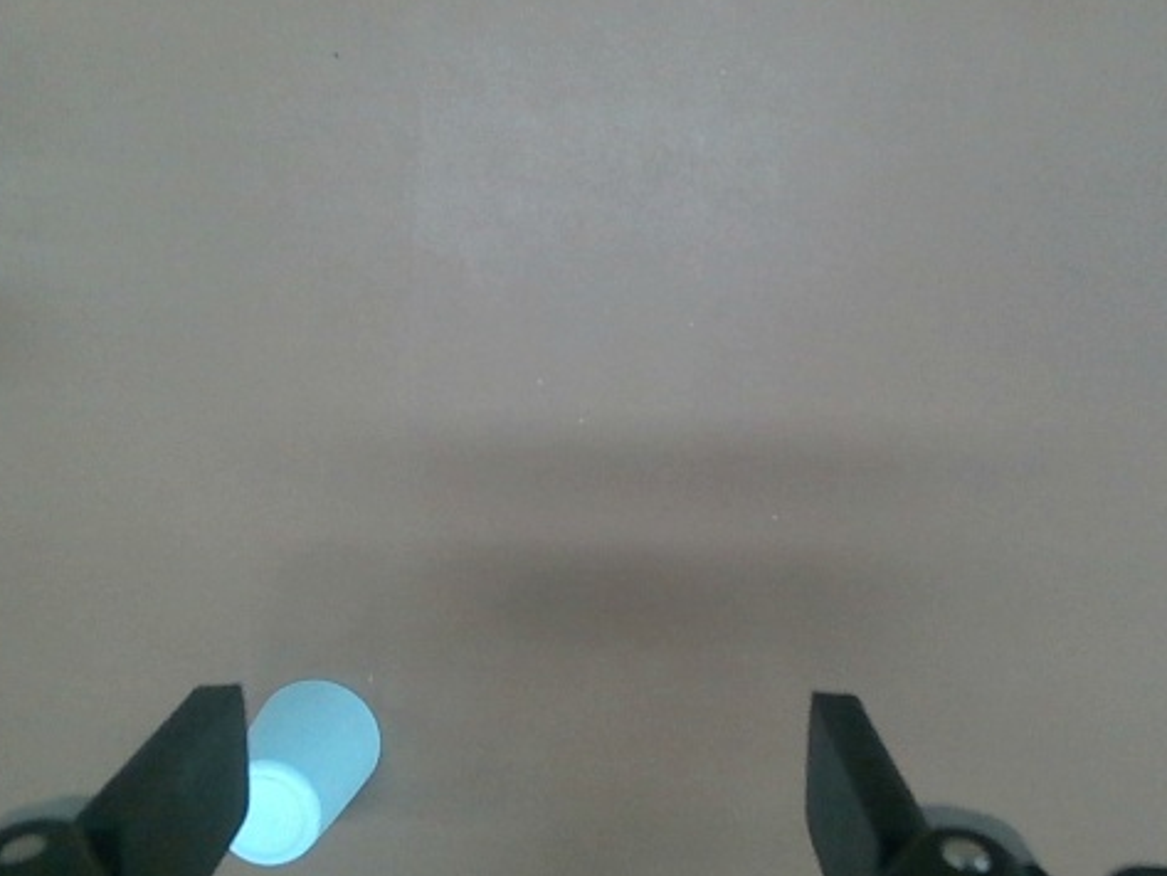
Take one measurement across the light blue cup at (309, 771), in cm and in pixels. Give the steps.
Real size ≈ 10.0 cm
Edges: (296, 857), (323, 682)
Size in the image = √((323 - 296)² + (857 - 682)²) = 177 px
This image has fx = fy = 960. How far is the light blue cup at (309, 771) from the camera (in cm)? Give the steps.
Distance = focal length · real size / size in the image = 960 · 10.0 / 177 = 54.2 cm
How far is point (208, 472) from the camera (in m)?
0.554
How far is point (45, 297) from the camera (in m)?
0.545
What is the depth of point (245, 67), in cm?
52.9
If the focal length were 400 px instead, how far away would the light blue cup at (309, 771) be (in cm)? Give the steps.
Distance = focal length · real size / size in the image = 400 · 10.0 / 177 = 22.6 cm
